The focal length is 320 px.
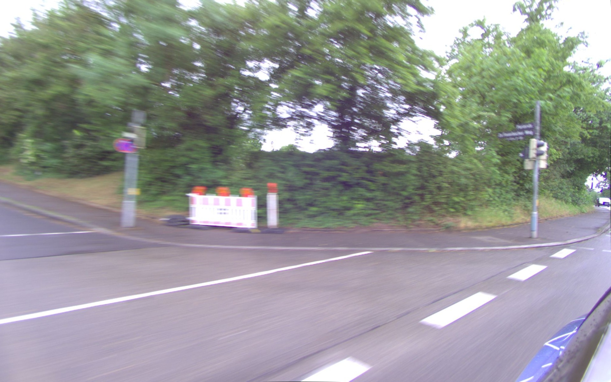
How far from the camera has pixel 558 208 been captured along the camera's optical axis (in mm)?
16887

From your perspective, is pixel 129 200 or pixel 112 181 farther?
pixel 112 181

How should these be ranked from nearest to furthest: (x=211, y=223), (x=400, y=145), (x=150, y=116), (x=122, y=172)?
(x=211, y=223) → (x=400, y=145) → (x=150, y=116) → (x=122, y=172)

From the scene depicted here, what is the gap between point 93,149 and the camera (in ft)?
57.3

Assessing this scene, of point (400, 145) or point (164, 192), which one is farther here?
point (164, 192)

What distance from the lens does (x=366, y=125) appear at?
11984 mm

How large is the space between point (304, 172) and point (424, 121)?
4.55m

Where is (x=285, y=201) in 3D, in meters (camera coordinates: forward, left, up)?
(10.66, 0.53, -0.45)

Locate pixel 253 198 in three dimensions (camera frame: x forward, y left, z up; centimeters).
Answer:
(1064, 160, -35)

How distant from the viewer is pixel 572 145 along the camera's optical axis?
66.4 feet

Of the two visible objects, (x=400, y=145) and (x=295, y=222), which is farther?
(x=400, y=145)

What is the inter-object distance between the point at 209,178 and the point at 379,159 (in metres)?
6.09

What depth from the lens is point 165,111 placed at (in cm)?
1178

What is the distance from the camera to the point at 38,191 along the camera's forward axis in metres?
15.9

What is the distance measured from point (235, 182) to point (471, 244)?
24.8 ft

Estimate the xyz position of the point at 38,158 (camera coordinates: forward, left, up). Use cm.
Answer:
(1866, 1553, 165)

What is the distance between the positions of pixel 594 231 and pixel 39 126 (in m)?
26.9

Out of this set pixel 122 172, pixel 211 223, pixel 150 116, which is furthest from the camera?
pixel 122 172

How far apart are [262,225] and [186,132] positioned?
4.85m

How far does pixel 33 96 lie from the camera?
15.9m

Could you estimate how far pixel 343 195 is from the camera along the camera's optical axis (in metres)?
10.2

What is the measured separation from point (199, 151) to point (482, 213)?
10668 millimetres

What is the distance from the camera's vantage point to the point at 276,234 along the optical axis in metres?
9.32
